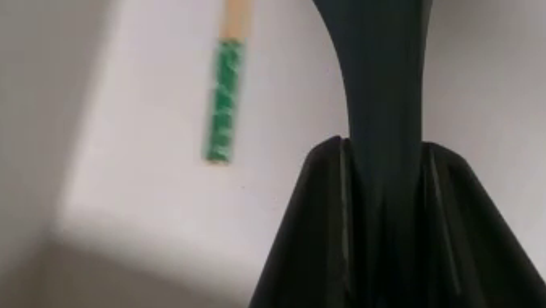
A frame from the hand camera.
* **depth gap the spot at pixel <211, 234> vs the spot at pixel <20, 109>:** 45 millimeters
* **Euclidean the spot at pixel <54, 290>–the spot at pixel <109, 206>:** 66 millimeters
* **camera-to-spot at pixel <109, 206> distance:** 343 millimeters
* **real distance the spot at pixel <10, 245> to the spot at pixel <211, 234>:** 108 millimeters
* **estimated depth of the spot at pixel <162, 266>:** 336 millimeters
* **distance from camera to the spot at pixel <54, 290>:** 353 millimeters
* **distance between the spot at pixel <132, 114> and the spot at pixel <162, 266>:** 94 millimeters
